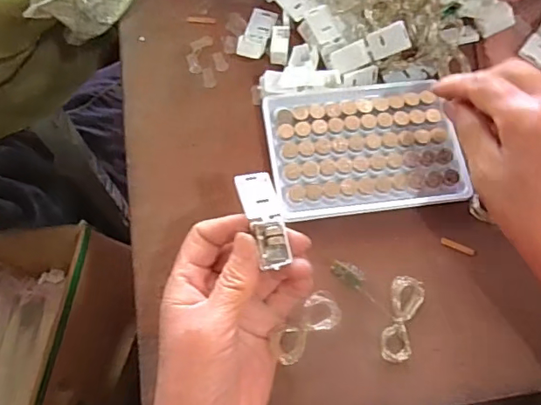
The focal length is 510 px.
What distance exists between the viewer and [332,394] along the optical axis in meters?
0.30

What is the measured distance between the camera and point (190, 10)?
1.339 feet

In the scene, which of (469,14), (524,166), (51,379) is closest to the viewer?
(524,166)

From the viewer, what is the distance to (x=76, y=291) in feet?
1.80

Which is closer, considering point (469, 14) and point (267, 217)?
point (267, 217)

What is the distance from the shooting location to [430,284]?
1.053 feet

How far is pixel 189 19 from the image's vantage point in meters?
0.40

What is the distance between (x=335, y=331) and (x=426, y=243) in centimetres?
8.5

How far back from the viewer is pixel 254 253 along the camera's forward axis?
0.867 ft

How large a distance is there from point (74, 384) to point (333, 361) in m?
0.36

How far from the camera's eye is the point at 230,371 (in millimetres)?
253

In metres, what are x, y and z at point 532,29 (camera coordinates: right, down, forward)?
(0.203, -0.134, 0.391)

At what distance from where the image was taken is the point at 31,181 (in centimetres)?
77.5

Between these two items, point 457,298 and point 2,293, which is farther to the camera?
point 2,293

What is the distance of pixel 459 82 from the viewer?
29.6 cm

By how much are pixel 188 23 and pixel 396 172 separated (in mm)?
204

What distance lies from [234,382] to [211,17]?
283mm

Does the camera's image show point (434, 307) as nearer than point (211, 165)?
Yes

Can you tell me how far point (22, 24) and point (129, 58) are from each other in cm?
8.1

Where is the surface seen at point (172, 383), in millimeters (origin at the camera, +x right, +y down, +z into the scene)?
(-49, 91, 253)

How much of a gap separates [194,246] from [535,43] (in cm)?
29.8

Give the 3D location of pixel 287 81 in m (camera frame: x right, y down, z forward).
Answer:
(0.012, -0.085, 0.355)

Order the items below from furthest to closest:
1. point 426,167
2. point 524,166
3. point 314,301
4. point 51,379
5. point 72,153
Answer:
point 72,153 → point 51,379 → point 426,167 → point 314,301 → point 524,166
